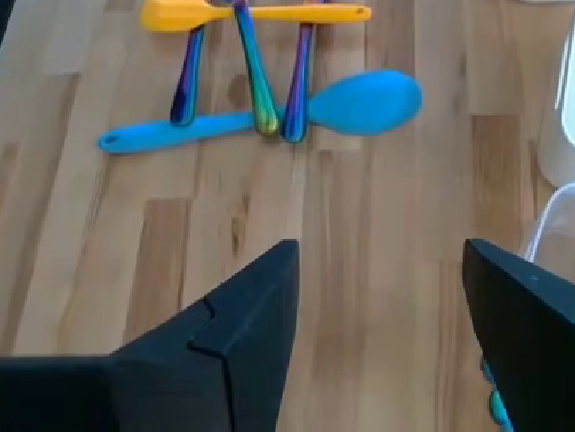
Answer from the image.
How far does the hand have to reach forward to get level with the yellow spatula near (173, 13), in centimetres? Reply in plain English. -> Moving straight along its axis, the tool tip reaches the level of the yellow spatula near (173, 13) after 33.2 cm.
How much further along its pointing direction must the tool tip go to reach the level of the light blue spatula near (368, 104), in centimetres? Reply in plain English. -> The axial distance from the jaws to the light blue spatula near (368, 104) is 27.9 cm.
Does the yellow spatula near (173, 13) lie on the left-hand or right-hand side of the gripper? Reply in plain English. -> From the hand's current position, the yellow spatula near (173, 13) is to the left.
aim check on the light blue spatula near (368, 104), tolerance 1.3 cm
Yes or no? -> No
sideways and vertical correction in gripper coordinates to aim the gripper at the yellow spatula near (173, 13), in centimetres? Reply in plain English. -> The sideways and vertical offset from the gripper's axis to the yellow spatula near (173, 13) is 16.2 cm left and 4.9 cm up.
